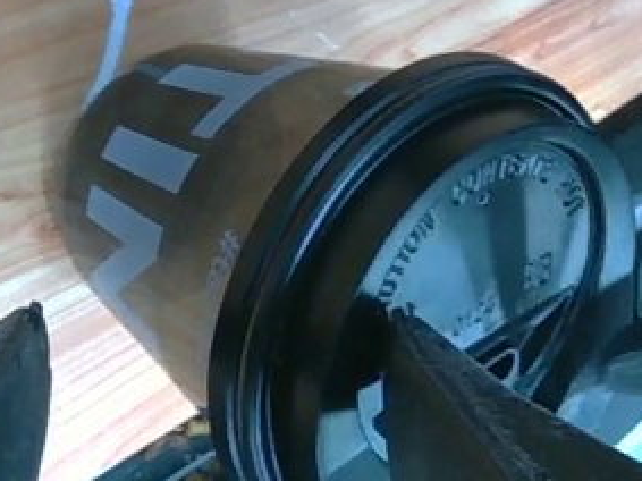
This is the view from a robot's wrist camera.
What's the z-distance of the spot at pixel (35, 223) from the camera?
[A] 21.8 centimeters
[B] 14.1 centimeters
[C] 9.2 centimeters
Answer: A
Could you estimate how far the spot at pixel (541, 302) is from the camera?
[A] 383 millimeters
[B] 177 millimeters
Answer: B
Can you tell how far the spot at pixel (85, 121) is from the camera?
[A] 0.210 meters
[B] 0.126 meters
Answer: A
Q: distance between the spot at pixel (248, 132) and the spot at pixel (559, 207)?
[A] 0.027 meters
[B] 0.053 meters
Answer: B
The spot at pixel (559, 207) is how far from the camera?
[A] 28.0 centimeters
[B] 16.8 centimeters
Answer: B
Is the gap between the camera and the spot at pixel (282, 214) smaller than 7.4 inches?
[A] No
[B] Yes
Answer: B
